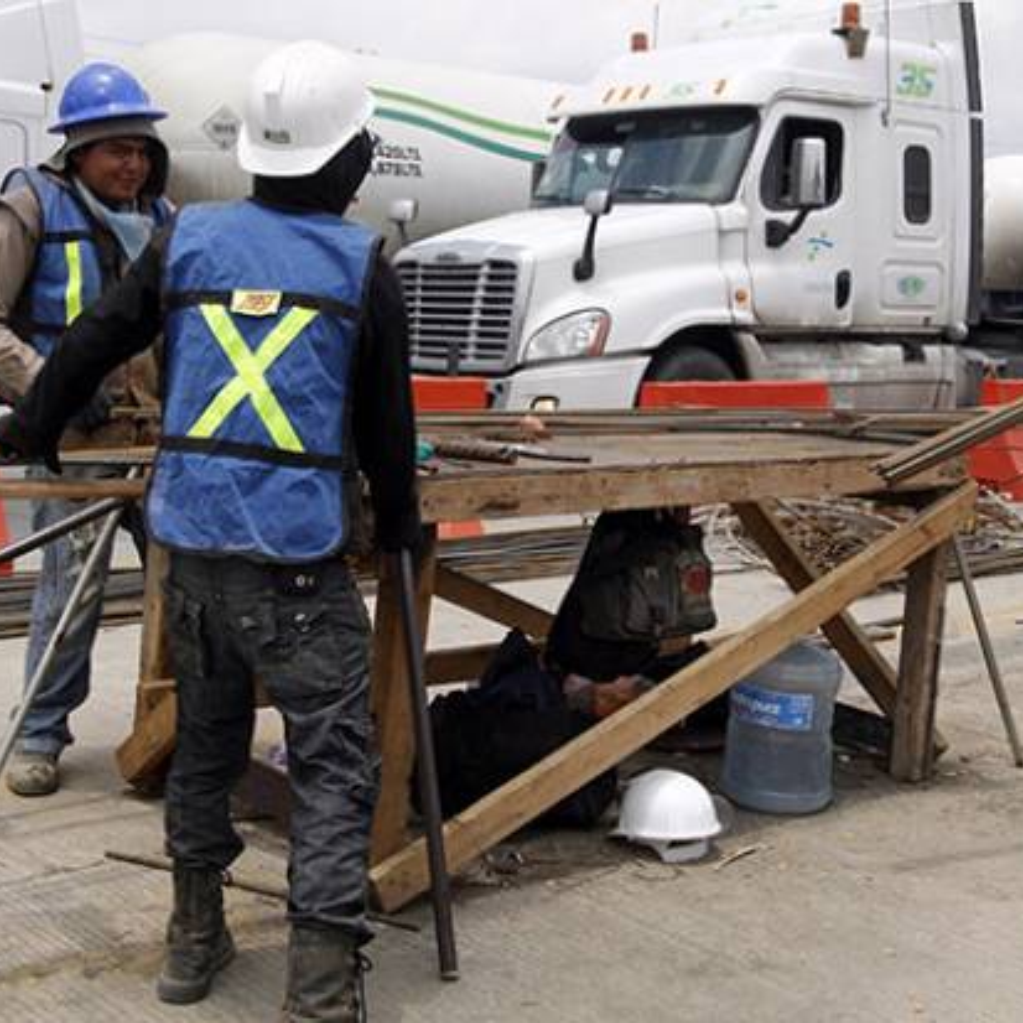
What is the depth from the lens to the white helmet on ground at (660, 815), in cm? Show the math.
Edge pixels: (625, 784), (721, 833)
Physical size parallel to the image plane ≈ 30.6 cm
Apparent size = √((721 − 625)² + (833 − 784)²) = 108 px
Focal length ≈ 1750 px
Distance = focal length × physical size / apparent size = 1750 × 30.6 / 108 = 495.8 cm
